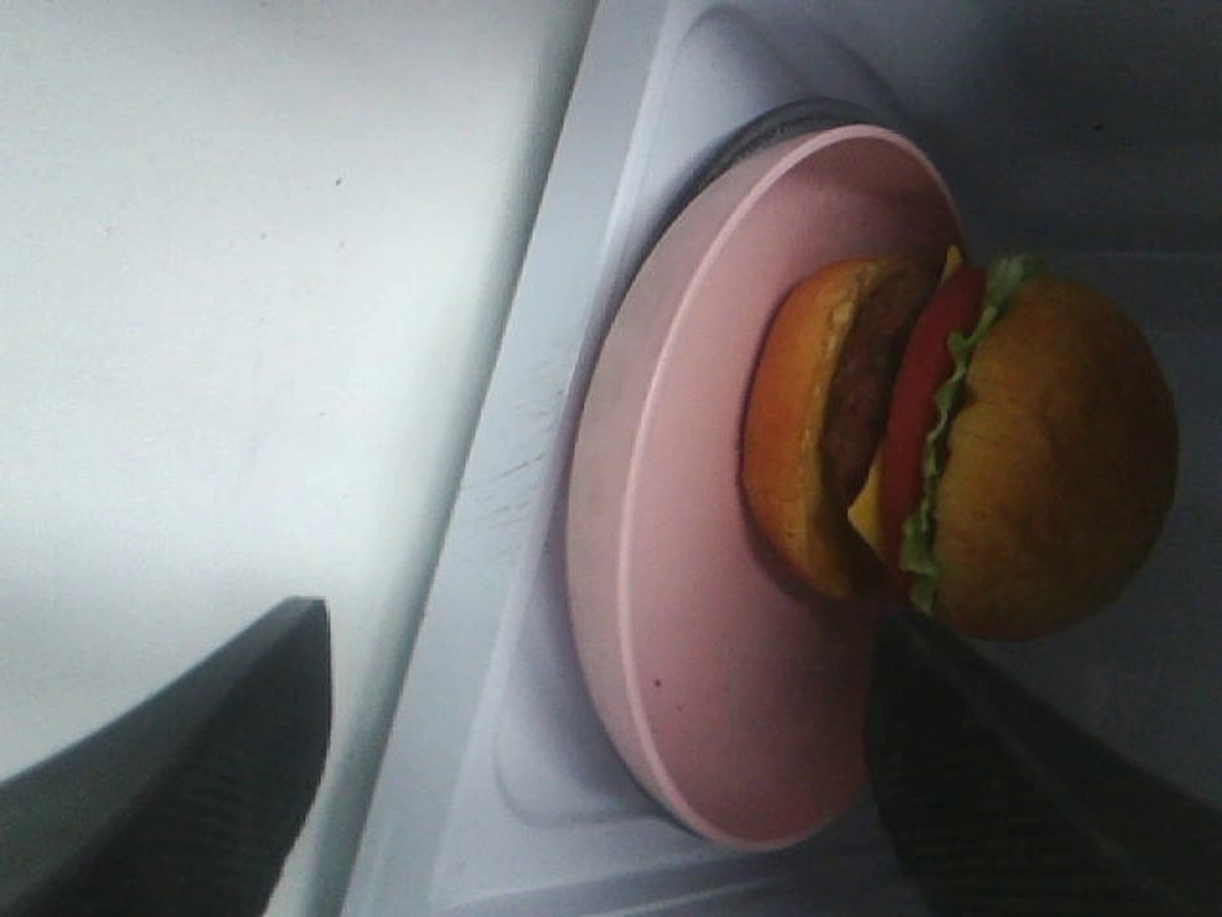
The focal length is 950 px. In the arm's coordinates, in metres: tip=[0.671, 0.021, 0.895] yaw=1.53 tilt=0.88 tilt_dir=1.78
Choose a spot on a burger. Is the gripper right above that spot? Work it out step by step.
Burger: pixel (974, 449)
Where the gripper would land: (137, 502)
Offset right in the picture ≈ 0.156 m
Offset up in the picture ≈ 0.004 m
Picture right, in the arm's axes = (cos(yaw), sin(yaw)) = (cos(1.53), sin(1.53)) = (0.041, 0.999)
Picture up, in the arm's axes = (-sin(yaw), cos(yaw)) = (-0.999, 0.041)
Move = offset right · picture right + offset up · picture up = 0.156 · (0.041, 0.999) + 0.004 · (-0.999, 0.041) = (0.002, 0.156) m
Goal = tip + move = (0.671, 0.021) + (0.002, 0.156) = (0.673, 0.177) m
Distance to move = √(0.002² + 0.156²) = 0.156 m
Lined up (within 0.02 m)? 0.156 ≥ 0.02, so no
